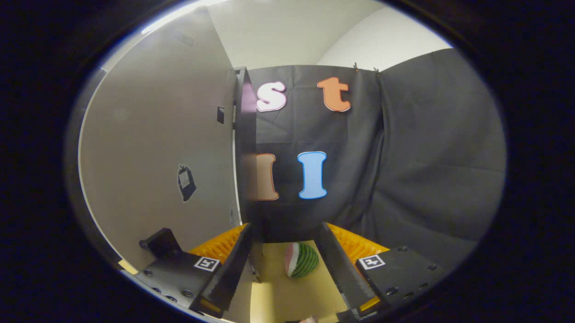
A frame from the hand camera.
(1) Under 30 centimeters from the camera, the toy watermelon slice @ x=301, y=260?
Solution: No.
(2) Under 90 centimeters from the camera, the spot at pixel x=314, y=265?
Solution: Yes.
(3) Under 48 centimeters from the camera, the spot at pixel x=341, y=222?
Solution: No.
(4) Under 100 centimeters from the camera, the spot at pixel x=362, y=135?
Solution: Yes.
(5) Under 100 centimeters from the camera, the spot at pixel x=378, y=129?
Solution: Yes.
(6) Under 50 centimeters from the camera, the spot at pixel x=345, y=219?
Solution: No.
